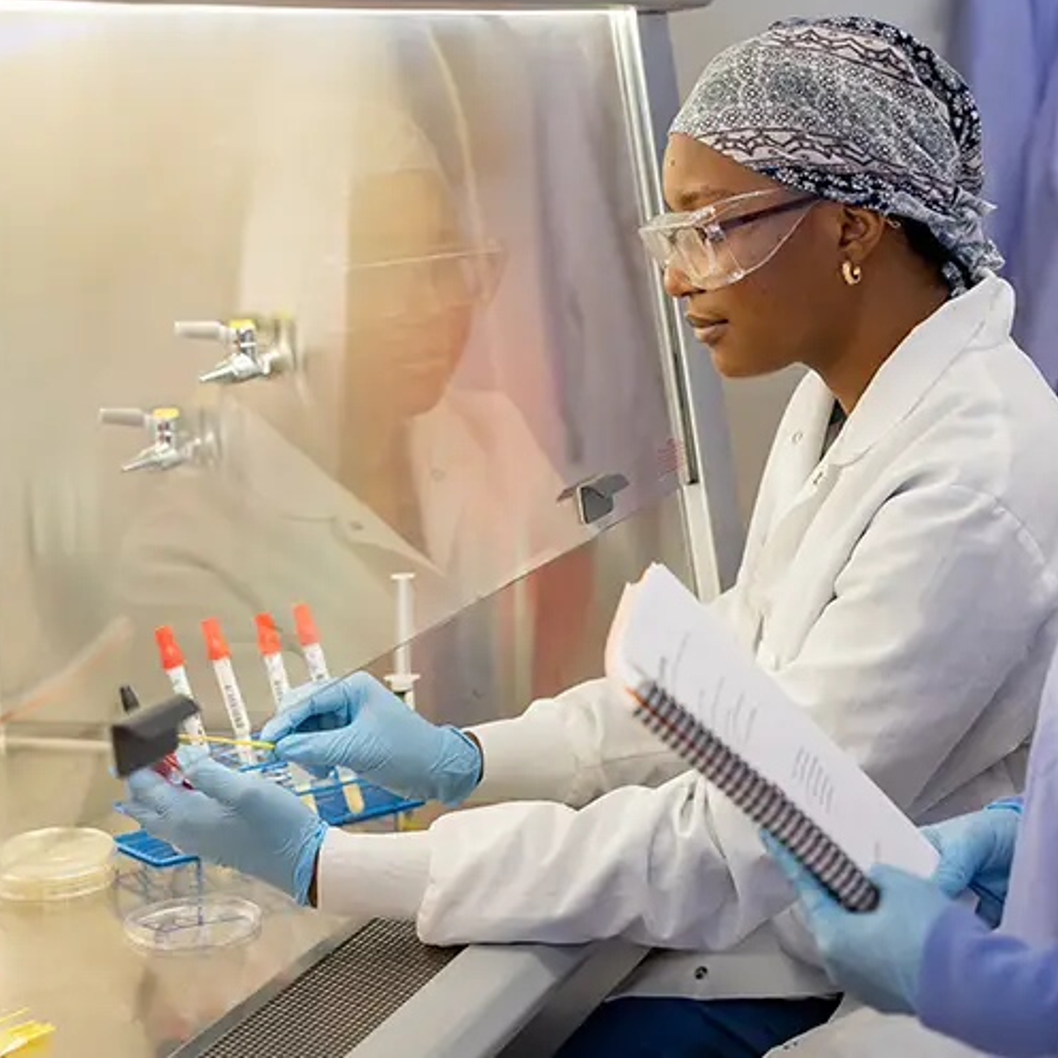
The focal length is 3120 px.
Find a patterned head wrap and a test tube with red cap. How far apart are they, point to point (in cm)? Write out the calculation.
Patterned head wrap: at (856, 128), depth: about 239.4 cm
Test tube with red cap: at (320, 678), depth: about 235.2 cm
Offset in the image plane: about 58.2 cm
Depth offset = 239.4 - 235.2 = 4.2 cm
Distance = sqrt(offset in the image plane^2 + depth offset^2) = sqrt(58.2^2 + 4.2^2) = 58.4 cm
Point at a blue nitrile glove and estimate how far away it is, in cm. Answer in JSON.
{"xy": [375, 741], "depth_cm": 228.6}
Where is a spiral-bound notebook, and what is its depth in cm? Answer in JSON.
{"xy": [754, 744], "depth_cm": 184.0}
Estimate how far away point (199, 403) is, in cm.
240.3
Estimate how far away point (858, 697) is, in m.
2.193
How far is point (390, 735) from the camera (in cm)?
230.2
